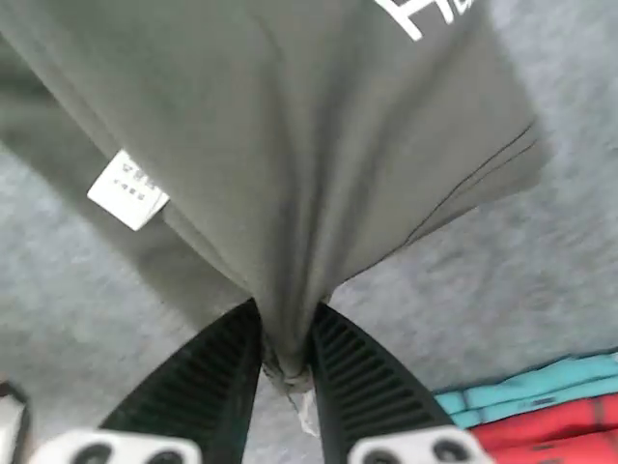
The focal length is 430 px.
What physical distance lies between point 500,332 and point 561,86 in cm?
11.6

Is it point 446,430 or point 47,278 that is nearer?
point 446,430

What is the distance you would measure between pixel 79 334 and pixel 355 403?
0.169 meters

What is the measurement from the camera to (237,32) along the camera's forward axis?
149mm

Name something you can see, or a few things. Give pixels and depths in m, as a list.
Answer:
- teal shirt [550,394]: 0.211 m

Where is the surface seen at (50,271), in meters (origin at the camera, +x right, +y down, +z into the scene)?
(-0.118, 0.017, 0.193)

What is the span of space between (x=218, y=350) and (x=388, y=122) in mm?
103

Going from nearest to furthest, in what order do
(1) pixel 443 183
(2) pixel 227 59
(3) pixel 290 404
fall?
(2) pixel 227 59, (1) pixel 443 183, (3) pixel 290 404

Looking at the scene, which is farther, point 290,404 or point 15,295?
point 290,404

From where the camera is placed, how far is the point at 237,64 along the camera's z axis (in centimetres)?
15.1

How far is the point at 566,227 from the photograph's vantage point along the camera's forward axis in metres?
0.195

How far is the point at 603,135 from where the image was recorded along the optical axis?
18.0 cm

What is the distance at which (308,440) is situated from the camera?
24.2 cm

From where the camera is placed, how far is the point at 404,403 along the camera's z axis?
0.287 ft

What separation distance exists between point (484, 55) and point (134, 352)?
20.1cm

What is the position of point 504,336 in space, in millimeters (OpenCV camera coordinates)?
(93, 52, 218)

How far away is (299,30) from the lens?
151 mm

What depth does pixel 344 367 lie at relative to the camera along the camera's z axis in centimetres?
10.1
